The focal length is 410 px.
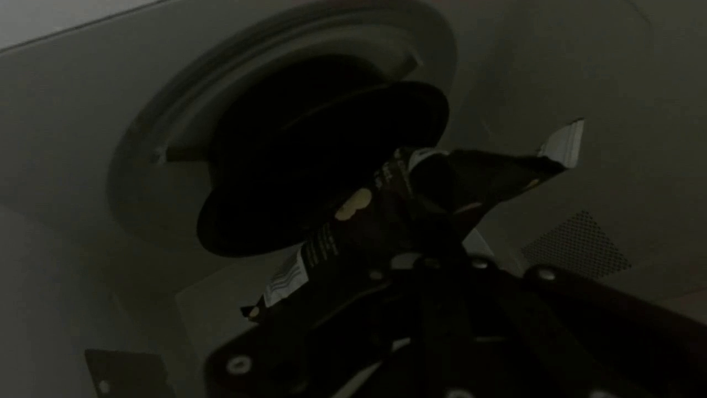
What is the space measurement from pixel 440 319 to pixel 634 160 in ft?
0.84

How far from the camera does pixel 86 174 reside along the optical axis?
22.1 cm

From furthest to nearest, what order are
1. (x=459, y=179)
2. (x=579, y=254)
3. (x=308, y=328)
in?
(x=579, y=254) > (x=459, y=179) > (x=308, y=328)

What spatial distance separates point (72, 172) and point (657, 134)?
342 mm

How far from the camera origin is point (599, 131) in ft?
0.95

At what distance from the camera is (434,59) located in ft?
1.00

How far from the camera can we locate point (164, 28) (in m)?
0.17

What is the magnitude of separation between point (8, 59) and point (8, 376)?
0.12 meters

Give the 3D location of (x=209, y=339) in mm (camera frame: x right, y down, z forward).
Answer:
(-152, 145, 422)

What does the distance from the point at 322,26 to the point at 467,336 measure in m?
0.19

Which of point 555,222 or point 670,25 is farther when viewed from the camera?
point 555,222

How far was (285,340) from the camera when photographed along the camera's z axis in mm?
92

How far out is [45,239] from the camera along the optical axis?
0.771ft

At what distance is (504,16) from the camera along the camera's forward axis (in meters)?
0.30

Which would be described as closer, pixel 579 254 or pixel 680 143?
pixel 680 143

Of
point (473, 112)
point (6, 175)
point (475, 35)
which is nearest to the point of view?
point (6, 175)

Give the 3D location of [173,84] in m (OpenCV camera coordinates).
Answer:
(-0.091, -0.058, 0.202)

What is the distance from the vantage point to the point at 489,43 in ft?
1.06

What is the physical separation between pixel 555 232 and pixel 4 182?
0.39 meters

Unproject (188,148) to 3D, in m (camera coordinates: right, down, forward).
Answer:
(-0.102, -0.032, 0.247)

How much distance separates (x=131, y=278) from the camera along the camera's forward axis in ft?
1.14

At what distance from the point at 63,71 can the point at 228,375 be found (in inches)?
6.12

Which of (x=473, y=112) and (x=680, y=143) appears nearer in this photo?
(x=680, y=143)
